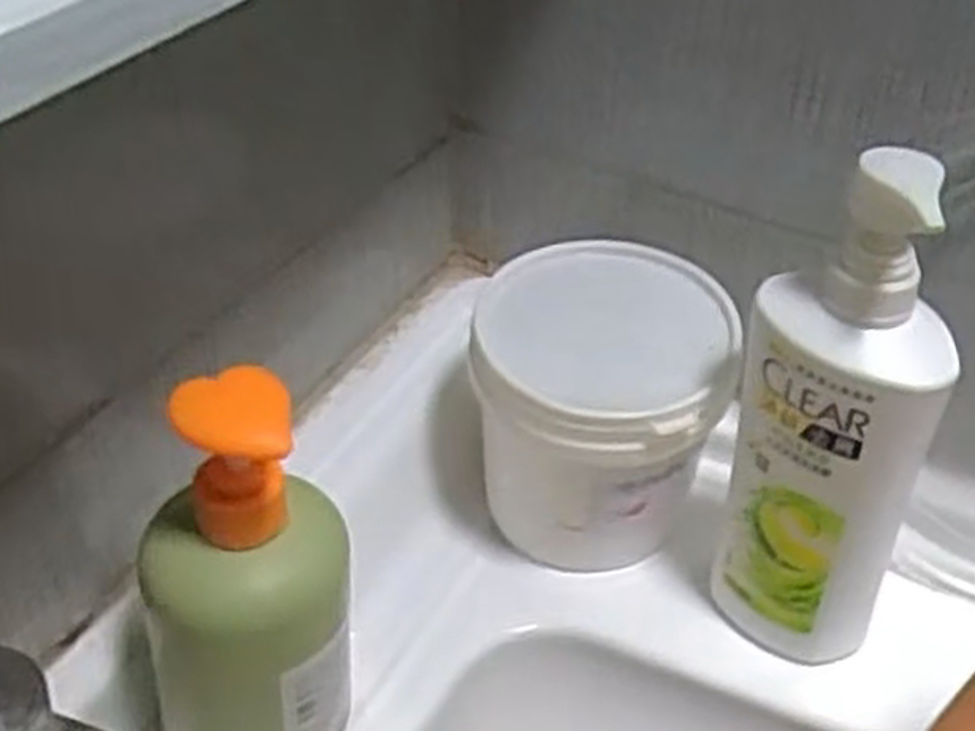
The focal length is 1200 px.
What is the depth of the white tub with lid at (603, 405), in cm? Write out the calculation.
Edge pixels: (603, 240), (603, 571)
Actual span ≈ 16.5 cm
Span in the image = 571 - 240 = 331 px
Depth = focal length * actual span / span in the image = 1200 * 16.5 / 331 = 59.8 cm
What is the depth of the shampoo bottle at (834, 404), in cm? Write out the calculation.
Edge pixels: (883, 146), (805, 663)
Actual span ≈ 22.5 cm
Span in the image = sqrt((883 - 805)^2 + (663 - 146)^2) = 523 px
Depth = focal length * actual span / span in the image = 1200 * 22.5 / 523 = 51.6 cm
